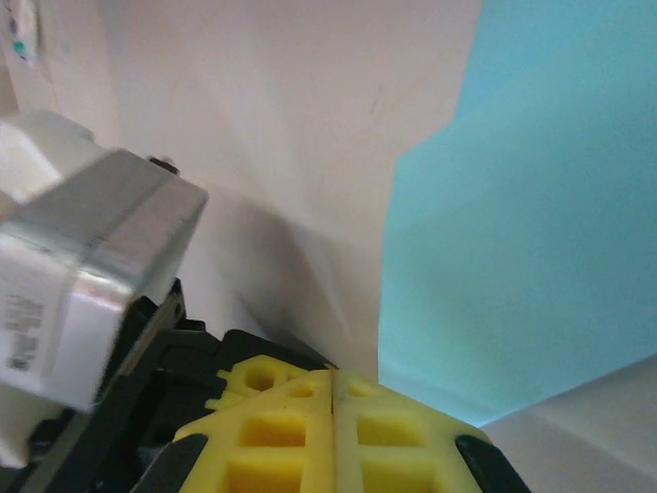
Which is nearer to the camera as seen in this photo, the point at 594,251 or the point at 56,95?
the point at 594,251

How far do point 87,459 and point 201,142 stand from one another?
13.0 cm

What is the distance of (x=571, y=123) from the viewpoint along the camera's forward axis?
0.07 m

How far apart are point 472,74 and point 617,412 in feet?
0.25

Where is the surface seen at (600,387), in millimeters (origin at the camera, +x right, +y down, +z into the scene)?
(57, 29, 83)

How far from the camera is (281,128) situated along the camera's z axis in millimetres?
137

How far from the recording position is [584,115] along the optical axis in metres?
0.07

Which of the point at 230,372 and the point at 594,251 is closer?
the point at 594,251

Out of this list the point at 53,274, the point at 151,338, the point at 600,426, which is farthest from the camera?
the point at 151,338

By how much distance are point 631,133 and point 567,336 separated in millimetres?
42

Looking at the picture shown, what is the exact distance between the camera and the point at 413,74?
0.314ft

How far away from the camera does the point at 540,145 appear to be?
79 millimetres

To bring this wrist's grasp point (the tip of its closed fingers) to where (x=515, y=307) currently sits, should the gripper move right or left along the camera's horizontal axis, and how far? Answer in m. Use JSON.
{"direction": "right", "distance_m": 0.042}

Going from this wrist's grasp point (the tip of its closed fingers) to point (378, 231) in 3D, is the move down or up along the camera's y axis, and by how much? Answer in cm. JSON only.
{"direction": "up", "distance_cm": 3.8}

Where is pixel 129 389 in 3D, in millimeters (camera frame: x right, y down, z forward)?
(-55, 40, 111)

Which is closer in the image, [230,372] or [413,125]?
[413,125]

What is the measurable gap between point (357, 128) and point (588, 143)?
5.7 centimetres

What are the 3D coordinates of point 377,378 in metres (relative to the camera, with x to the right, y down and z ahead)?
(0.017, 0.044, 0.134)

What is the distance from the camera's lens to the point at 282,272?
15.9 centimetres

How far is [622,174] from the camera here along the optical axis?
7.1cm

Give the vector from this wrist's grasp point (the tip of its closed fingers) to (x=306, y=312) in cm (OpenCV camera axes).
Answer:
(-0.9, -0.8, 6.0)

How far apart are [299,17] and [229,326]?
0.15m

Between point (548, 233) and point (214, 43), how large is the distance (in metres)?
0.14

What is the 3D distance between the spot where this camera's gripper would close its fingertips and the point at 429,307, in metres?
0.04

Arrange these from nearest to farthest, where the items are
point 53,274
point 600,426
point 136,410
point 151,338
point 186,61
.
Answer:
point 53,274 → point 600,426 → point 136,410 → point 151,338 → point 186,61

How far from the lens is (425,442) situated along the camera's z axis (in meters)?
0.06

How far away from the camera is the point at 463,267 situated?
99 millimetres
